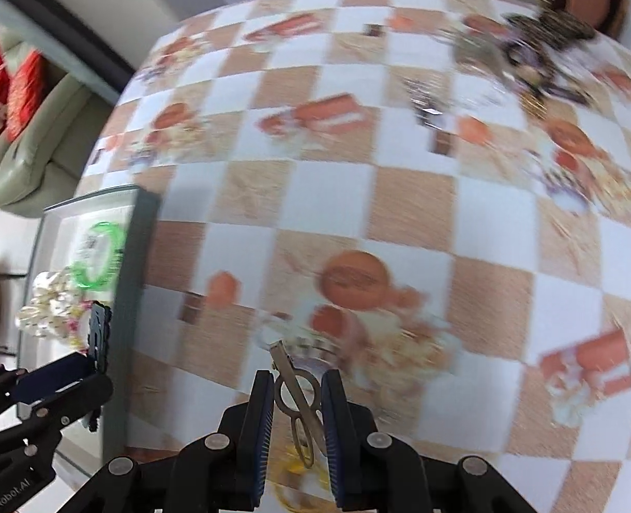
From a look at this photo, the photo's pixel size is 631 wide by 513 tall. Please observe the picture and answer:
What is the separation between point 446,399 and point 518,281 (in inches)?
3.81

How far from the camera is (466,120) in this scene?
9.35 inches

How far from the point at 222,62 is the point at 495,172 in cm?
33.7

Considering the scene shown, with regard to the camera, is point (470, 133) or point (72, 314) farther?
point (72, 314)

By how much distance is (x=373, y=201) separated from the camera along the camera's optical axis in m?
0.237

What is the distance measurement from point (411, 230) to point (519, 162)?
0.117 meters

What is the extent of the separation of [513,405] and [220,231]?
266 millimetres

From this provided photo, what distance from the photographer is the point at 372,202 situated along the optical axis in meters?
0.237

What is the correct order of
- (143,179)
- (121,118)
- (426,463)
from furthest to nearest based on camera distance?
(121,118)
(143,179)
(426,463)

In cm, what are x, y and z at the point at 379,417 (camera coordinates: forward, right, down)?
(19.1, 4.4, 10.6)

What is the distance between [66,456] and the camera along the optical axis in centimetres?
20.9

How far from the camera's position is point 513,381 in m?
0.174

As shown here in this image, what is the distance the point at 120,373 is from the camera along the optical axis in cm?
23.8

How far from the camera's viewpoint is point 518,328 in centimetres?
18.4

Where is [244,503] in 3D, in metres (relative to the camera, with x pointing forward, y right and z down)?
(0.055, -0.016, 0.055)

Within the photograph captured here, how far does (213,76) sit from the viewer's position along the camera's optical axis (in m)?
0.337

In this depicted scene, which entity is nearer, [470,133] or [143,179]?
[470,133]

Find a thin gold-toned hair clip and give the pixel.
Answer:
[298, 408]
